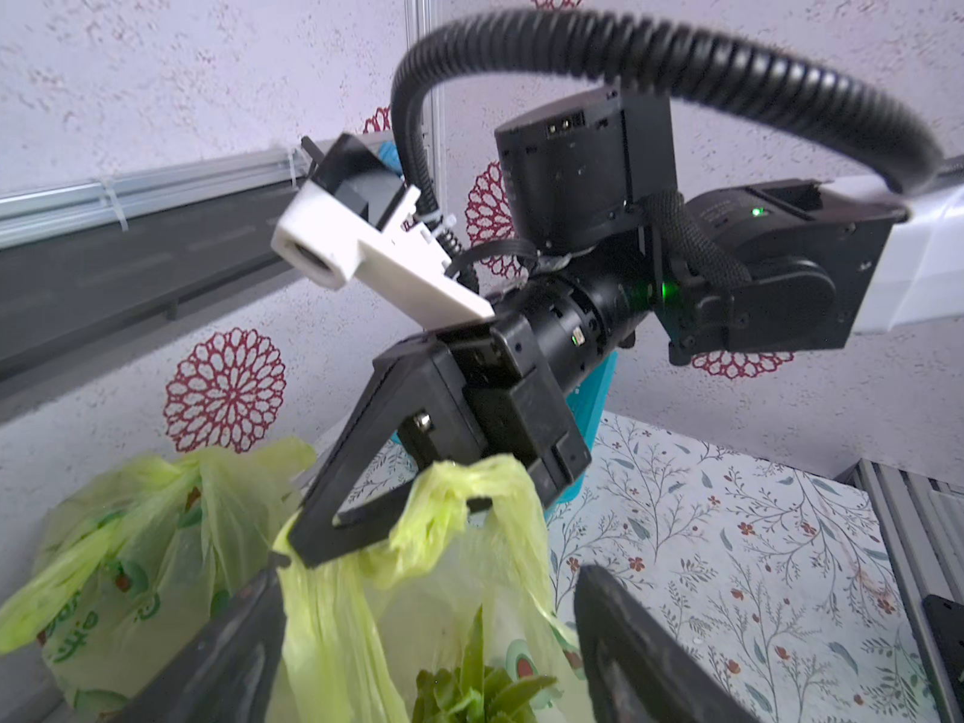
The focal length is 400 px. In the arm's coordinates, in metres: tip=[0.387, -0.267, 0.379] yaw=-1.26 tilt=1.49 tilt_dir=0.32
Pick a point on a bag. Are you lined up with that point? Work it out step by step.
Bag: pixel (158, 540)
Going straight down, the gripper lands: below the image
Error right in the image ~ -0.203 m
Error up in the image ~ 0.119 m
Image right, in the arm's axes = (cos(yaw), sin(yaw)) = (cos(-1.26), sin(-1.26)) = (0.306, -0.952)
Image up, in the arm's axes = (-sin(yaw), cos(yaw)) = (0.952, 0.306)
Move = error right * image right + error up * image up = -0.203 * (0.306, -0.952) + 0.119 * (0.952, 0.306) = (0.051, 0.230) m
Goal = tip + move = (0.387, -0.267) + (0.051, 0.230) = (0.438, -0.037) m
Distance to move = sqrt(0.051**2 + 0.230**2) = 0.236 m
Lined up (within 0.02 m)? 0.236 >= 0.02, so no
